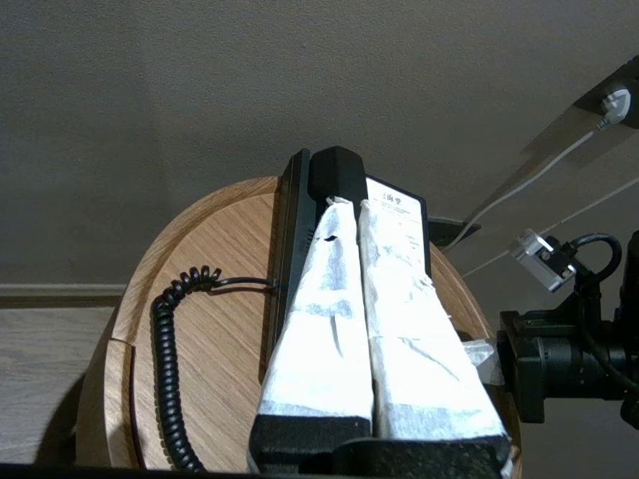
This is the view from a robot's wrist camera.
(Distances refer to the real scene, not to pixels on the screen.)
How much is the distance from the point at (458, 179) to the point at (297, 258)? Roughly is fine. Spell it out.
four hundred seventy-seven millimetres
Tell me the distance from the camera to the point at (458, 179). Roughly is fine. Spell it out.
seven hundred seventy-three millimetres
Give the 3D distance separating the point at (92, 13) and the point at (430, 123). Roughly is fine. Spell it out.
four hundred eight millimetres
Estimate how far from the lens the point at (297, 258) is. Roughly is fine. Spell it out.
three hundred eighty millimetres
